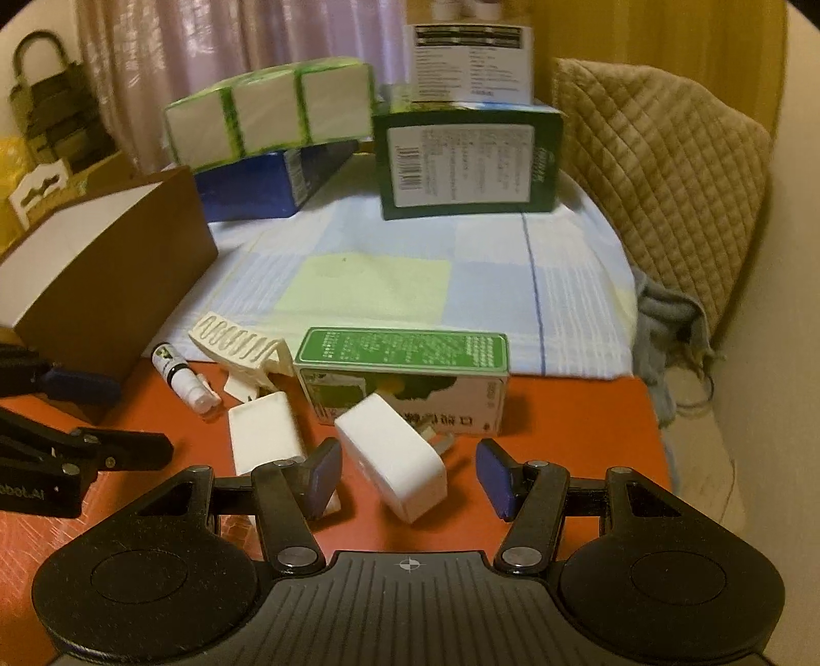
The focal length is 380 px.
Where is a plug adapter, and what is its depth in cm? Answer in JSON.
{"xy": [391, 453], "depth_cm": 16.9}
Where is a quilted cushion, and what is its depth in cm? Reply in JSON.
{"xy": [661, 169], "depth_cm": 45.0}
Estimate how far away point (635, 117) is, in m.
0.411
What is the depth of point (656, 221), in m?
0.507
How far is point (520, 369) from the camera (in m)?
0.255
